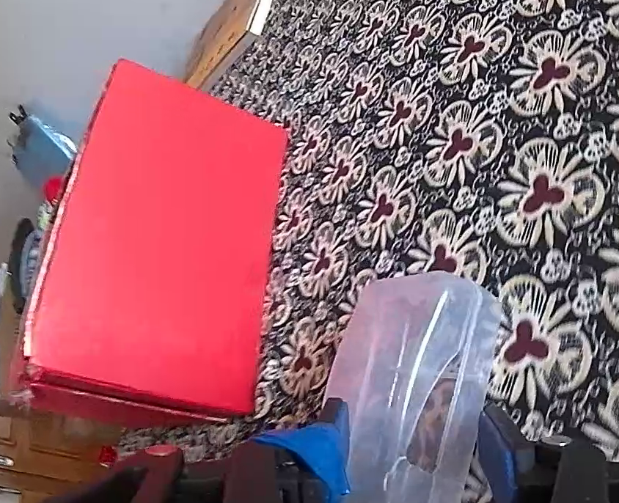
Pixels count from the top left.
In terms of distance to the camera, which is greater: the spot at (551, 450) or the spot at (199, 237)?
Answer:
spot at (199, 237)
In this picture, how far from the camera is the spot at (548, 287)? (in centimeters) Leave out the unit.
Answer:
15.7
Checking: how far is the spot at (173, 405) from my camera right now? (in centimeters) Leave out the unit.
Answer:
28.9
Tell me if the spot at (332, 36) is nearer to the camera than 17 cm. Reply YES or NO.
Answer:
NO
